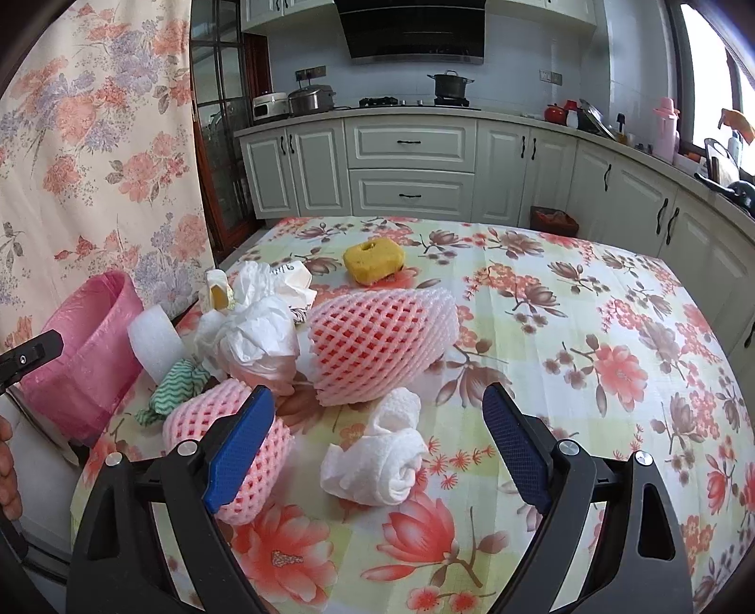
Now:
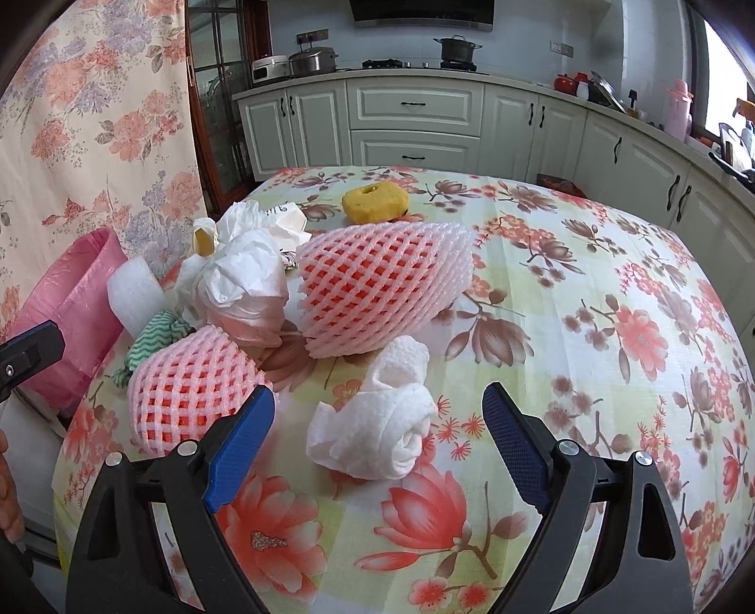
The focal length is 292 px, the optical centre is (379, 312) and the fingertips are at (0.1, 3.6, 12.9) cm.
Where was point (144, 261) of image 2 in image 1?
[160, 308]
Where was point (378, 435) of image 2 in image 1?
[378, 470]
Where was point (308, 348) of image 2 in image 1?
[318, 398]
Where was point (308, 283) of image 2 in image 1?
[318, 345]
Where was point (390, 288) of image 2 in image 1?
[387, 349]
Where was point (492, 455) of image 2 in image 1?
[477, 483]
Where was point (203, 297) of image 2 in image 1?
[226, 354]
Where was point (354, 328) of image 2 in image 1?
[357, 382]
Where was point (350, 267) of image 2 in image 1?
[353, 332]
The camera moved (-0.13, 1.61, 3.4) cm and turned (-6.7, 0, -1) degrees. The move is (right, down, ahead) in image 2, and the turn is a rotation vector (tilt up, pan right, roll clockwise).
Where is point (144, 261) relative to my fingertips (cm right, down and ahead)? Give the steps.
Same point in image 1: (160, 308)
Lens distortion: too large to triangulate
Depth ≈ 21.0 cm
Right of the camera ≈ -22.7 cm
Down from the camera ≈ -4.9 cm
From the fingertips = (right, down, depth) − fingertips = (-22.7, -4.9, 21.0) − (0.1, 3.6, 12.9) = (-22.8, -8.5, 8.1) cm
Between the fingers? no
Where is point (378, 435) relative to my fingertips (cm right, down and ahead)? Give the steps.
Same point in image 1: (378, 470)
Lens distortion: too large to triangulate
Depth ≈ 11.8 cm
Right of the camera ≈ -0.1 cm
Down from the camera ≈ 5.3 cm
From the fingertips = (right, down, depth) − fingertips = (-0.1, 5.3, 11.8) − (0.1, 3.6, 12.9) = (-0.2, 1.7, -1.1) cm
Between the fingers? maybe
